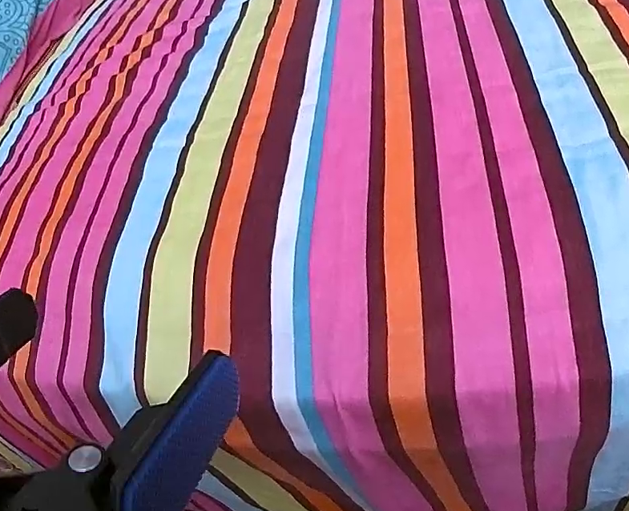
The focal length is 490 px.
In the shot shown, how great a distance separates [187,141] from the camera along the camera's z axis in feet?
1.130

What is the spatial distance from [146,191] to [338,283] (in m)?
0.168

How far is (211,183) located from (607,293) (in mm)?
237

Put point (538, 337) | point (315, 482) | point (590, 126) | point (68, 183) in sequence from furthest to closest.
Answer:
point (68, 183) → point (315, 482) → point (590, 126) → point (538, 337)

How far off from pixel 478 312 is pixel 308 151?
14.6 centimetres

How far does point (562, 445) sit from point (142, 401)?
219 millimetres

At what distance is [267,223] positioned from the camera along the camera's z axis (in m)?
0.273

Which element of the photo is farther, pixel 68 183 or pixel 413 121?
pixel 68 183

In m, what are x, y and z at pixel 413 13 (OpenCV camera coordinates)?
(0.072, -0.194, 0.354)

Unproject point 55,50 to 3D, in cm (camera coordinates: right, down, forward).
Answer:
(-40.1, -28.0, 61.0)

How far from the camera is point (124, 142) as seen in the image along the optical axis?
1.230 feet

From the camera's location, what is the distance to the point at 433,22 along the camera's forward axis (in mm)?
339

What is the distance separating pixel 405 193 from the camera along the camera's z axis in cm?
25.3

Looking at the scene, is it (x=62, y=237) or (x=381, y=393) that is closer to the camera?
(x=381, y=393)

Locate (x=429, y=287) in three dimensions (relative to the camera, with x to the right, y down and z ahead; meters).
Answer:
(0.052, 0.015, 0.221)

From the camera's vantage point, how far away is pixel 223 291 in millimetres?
261

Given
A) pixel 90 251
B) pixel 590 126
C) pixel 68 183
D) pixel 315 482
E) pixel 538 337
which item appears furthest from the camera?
pixel 68 183

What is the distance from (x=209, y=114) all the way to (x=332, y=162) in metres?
0.128

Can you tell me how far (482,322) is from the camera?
0.207m

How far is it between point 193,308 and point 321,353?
8.0cm

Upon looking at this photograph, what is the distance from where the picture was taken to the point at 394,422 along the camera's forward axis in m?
0.213

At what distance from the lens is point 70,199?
36.4 cm

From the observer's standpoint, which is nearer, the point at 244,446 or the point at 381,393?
the point at 381,393
